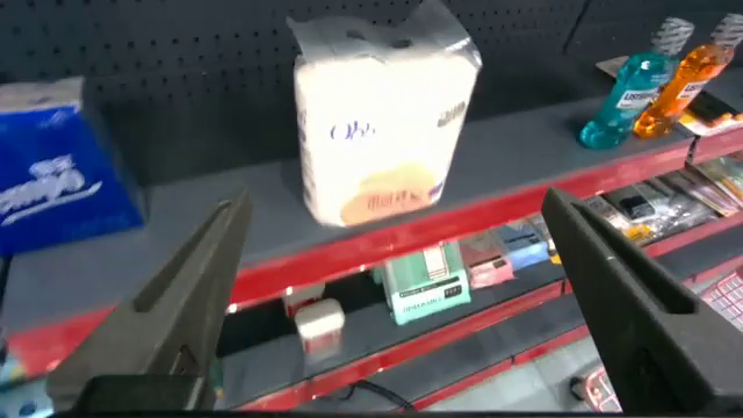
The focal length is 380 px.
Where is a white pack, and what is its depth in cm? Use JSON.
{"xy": [386, 77], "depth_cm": 29.0}
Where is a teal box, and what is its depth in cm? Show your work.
Pixel: (424, 278)
Edges: (387, 295), (465, 269)
Apparent span = √((465 − 387)² + (295 − 269)²) = 82 px
Real span ≈ 17.6 cm
Depth = focal length × real span ÷ apparent span = 380 × 17.6 ÷ 82 = 81.6 cm
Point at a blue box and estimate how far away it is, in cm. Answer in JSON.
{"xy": [71, 199], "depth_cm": 32.3}
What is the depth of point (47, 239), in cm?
34.5
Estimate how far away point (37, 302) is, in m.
0.32
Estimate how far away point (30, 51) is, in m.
0.43
